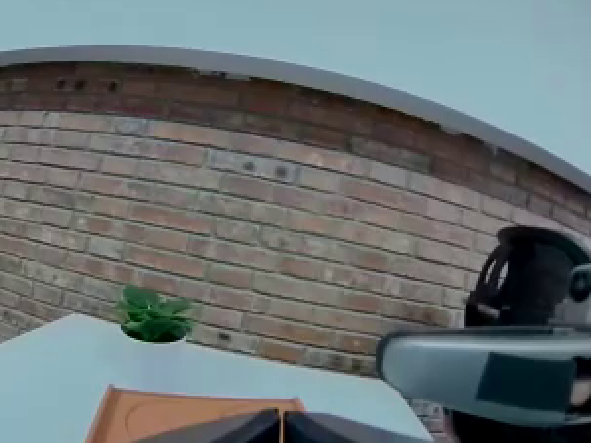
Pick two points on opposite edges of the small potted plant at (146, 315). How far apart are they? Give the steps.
Real span ≈ 12.0 cm
Edge pixels: (116, 309), (190, 324)
Span in the image = √((190 - 116)² + (324 - 309)²) = 76 px
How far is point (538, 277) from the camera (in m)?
0.435
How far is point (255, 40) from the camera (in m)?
0.613
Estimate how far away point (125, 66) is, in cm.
73.1
